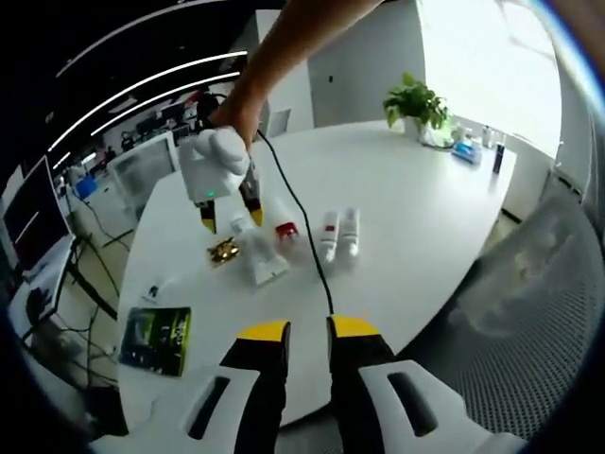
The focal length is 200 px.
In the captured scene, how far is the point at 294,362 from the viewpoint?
192 millimetres

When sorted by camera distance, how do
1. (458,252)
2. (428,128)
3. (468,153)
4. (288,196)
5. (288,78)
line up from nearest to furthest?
(458,252), (288,196), (468,153), (428,128), (288,78)

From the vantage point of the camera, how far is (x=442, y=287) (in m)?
0.238

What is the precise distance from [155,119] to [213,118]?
5.398 meters

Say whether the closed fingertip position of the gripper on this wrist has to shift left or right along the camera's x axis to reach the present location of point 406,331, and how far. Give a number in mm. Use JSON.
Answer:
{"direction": "right", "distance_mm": 127}

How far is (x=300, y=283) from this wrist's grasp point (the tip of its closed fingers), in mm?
165

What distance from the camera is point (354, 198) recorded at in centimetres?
45.8

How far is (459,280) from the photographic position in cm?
23.9

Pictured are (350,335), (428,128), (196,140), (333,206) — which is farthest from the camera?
(428,128)

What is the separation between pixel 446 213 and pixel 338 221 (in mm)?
264

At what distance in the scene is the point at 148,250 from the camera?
38.5cm

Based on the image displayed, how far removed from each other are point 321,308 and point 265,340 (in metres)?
0.181

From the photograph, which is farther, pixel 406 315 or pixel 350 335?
pixel 406 315

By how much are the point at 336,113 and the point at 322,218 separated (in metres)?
3.325

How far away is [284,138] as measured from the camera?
1.063 m

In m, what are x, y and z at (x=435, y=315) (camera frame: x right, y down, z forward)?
(0.172, 0.118, 0.207)

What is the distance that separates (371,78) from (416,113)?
6.843ft

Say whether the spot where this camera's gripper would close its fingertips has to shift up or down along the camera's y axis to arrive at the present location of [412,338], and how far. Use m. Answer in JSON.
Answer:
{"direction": "down", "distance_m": 0.085}

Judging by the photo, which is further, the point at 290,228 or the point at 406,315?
the point at 290,228

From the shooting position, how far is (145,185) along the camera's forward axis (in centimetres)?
88.6

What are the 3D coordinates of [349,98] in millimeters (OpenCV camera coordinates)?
(687, -2035, 2682)

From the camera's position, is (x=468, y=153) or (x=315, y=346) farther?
(x=468, y=153)

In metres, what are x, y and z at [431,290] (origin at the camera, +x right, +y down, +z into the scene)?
(0.181, 0.092, 0.238)

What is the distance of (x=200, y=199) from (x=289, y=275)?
0.173m

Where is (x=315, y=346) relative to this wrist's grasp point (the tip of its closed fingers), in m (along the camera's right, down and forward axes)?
(0.013, 0.091, 0.082)

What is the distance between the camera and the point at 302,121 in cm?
277.4

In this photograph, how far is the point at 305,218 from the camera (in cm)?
40.9
